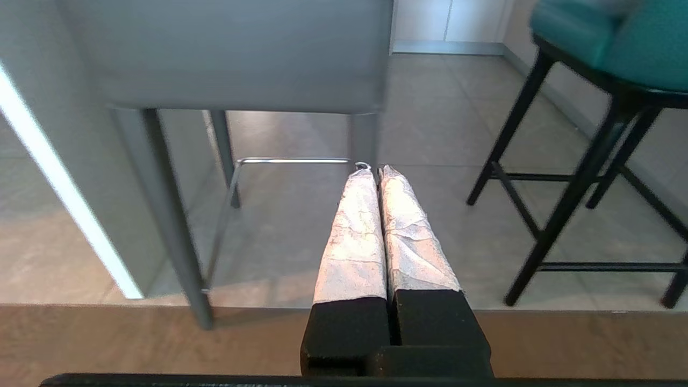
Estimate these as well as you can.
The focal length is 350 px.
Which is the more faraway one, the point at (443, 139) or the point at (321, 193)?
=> It's the point at (443, 139).
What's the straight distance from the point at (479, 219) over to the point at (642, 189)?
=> Looks like 41.6 cm.
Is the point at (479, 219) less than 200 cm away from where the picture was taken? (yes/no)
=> Yes
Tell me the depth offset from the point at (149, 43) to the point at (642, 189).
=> The gap is 50.6 cm.
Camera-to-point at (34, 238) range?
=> Its depth is about 97.1 cm.
